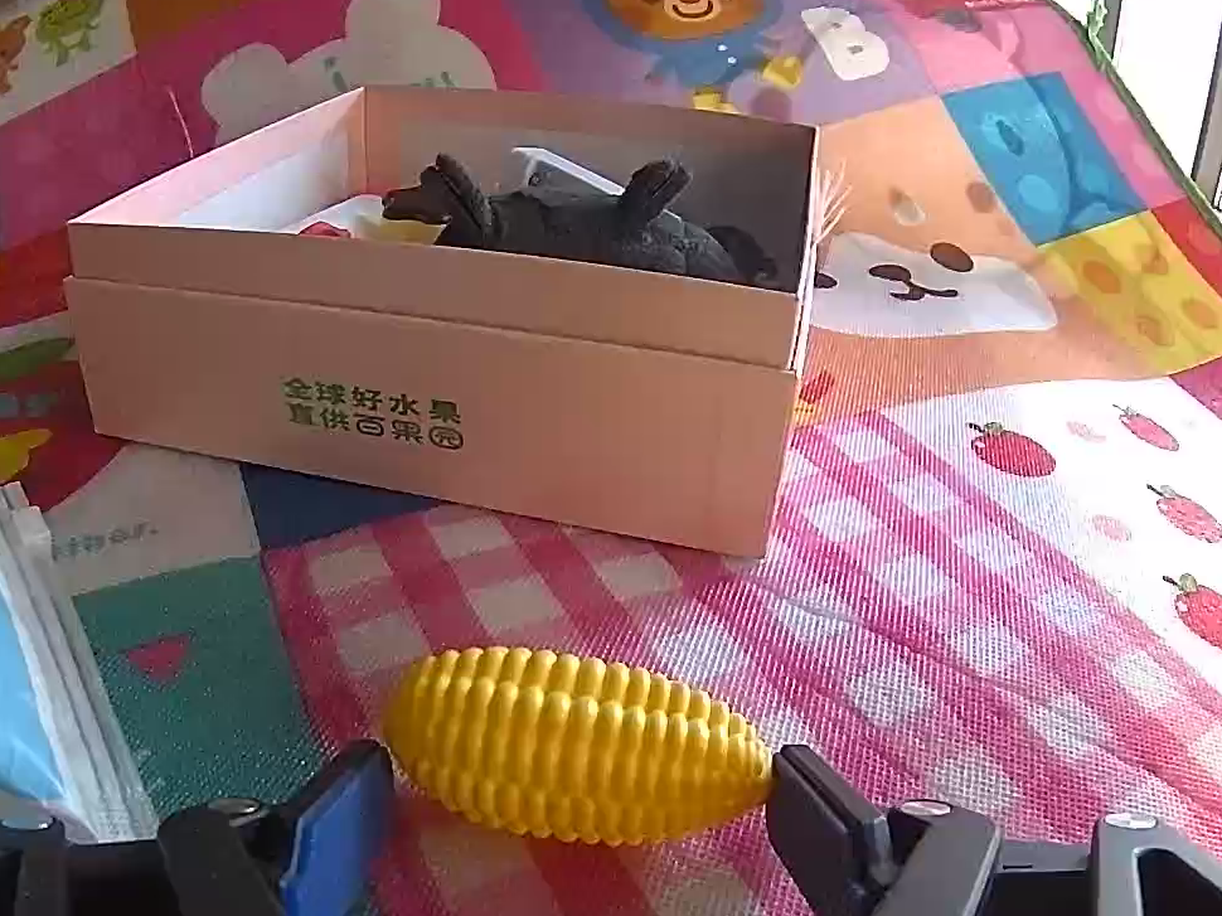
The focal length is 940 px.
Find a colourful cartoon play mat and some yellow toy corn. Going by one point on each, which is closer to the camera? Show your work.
Colourful cartoon play mat: pixel (1002, 505), depth ≈ 25.0 cm
Yellow toy corn: pixel (573, 740), depth ≈ 13.2 cm
Depths: 13.2 < 25.0
Answer: yellow toy corn
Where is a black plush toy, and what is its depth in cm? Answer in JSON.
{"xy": [588, 218], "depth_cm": 22.3}
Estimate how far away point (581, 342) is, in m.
0.203
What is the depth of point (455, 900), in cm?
14.8
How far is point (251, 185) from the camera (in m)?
0.303
